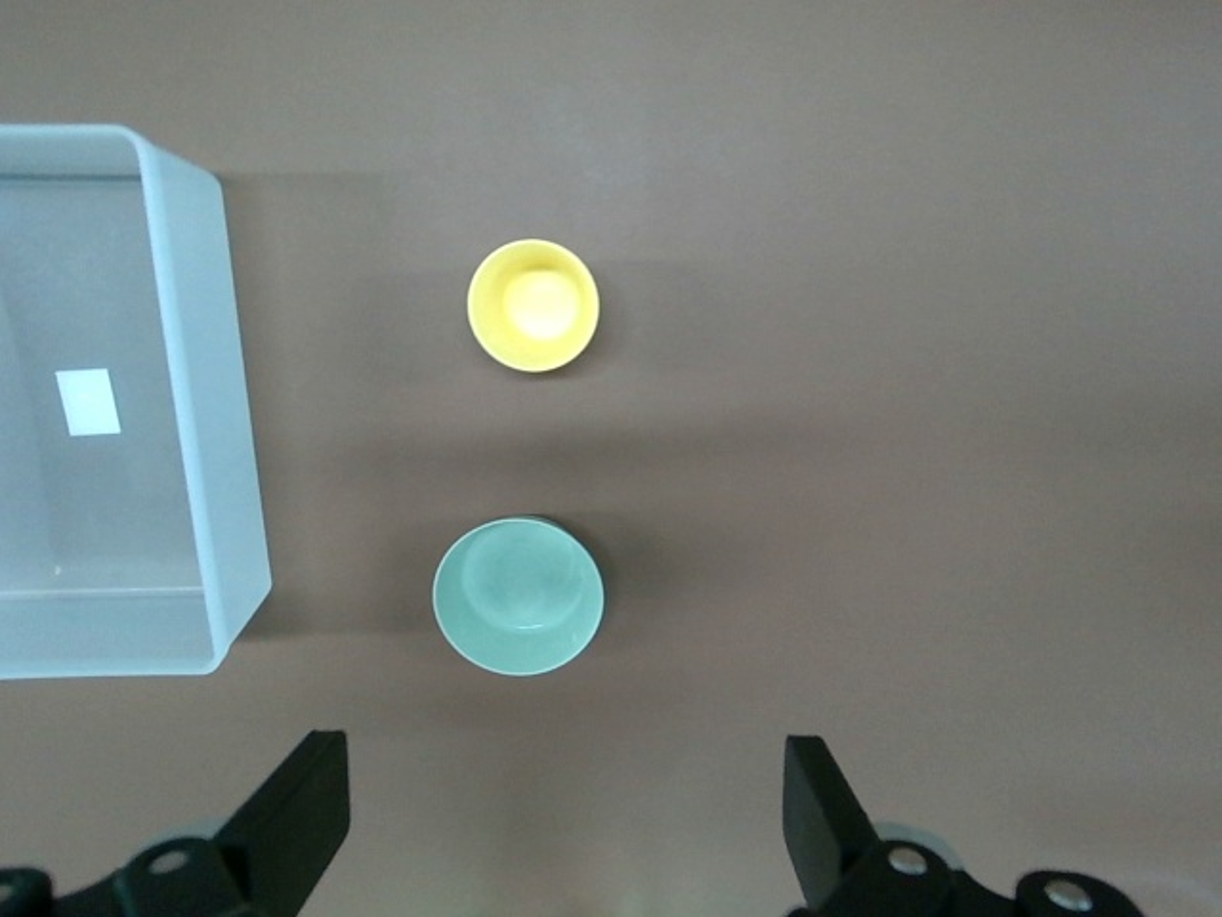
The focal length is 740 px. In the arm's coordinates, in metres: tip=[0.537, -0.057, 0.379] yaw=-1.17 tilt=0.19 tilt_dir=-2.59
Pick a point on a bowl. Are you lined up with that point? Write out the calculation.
Bowl: at (516, 583)
Going straight down, the gripper lands at: (586, 409)
Gap right in the picture ≈ -0.058 m
Gap up in the picture ≈ -0.134 m
Picture right, in the arm's axes = (cos(yaw), sin(yaw)) = (cos(-1.17), sin(-1.17)) = (0.390, -0.921)
Picture up, in the arm's axes = (-sin(yaw), cos(yaw)) = (0.921, 0.390)
Move = gap right · picture right + gap up · picture up = -0.058 · (0.390, -0.921) + (-0.134) · (0.921, 0.390) = (-0.146, 0.001) m
Goal = tip + move = (0.537, -0.057) + (-0.146, 0.001) = (0.391, -0.056) m
Length of the move = √((-0.146)² + 0.001²) = 0.146 m
Lined up (within 0.02 m)? 0.146 ≥ 0.02, so no
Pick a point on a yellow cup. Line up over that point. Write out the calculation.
Yellow cup: at (531, 297)
Going straight down, the gripper lands at: (586, 409)
Gap right in the picture ≈ -0.034 m
Gap up in the picture ≈ 0.081 m
Picture right, in the arm's axes = (cos(yaw), sin(yaw)) = (cos(-1.17), sin(-1.17)) = (0.390, -0.921)
Picture up, in the arm's axes = (-sin(yaw), cos(yaw)) = (0.921, 0.390)
Move = gap right · picture right + gap up · picture up = -0.034 · (0.390, -0.921) + 0.081 · (0.921, 0.390) = (0.061, 0.063) m
Goal = tip + move = (0.537, -0.057) + (0.061, 0.063) = (0.598, 0.006) m
Length of the move = √(0.061² + 0.063²) = 0.088 m
Lined up to begin with (within 0.02 m)? 0.088 ≥ 0.02, so no
